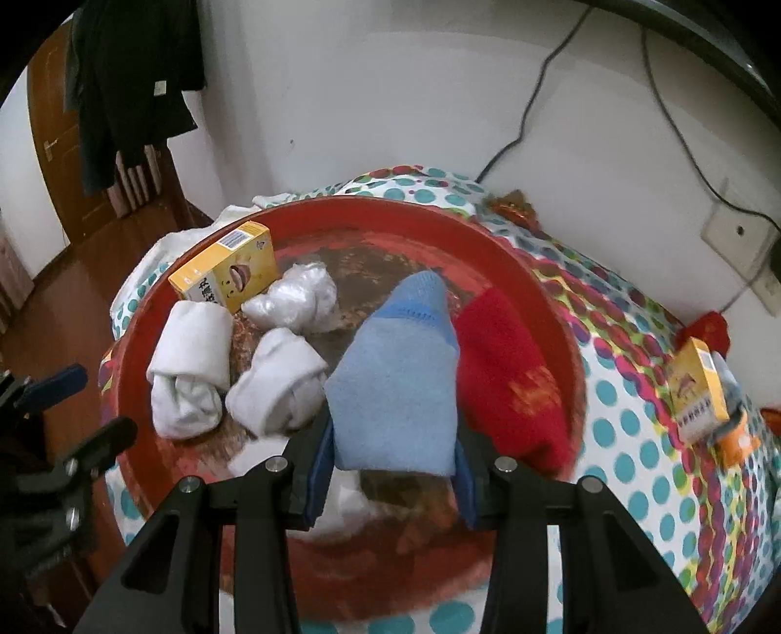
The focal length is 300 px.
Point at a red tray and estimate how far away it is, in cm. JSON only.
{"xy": [370, 243], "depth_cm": 29.1}
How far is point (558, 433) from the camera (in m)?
0.13
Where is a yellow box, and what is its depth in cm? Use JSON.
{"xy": [237, 267], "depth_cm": 20.5}
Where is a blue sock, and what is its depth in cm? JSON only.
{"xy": [391, 386], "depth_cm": 9.2}
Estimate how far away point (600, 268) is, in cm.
29.8
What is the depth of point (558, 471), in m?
0.12
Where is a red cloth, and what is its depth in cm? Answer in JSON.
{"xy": [508, 390], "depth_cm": 14.5}
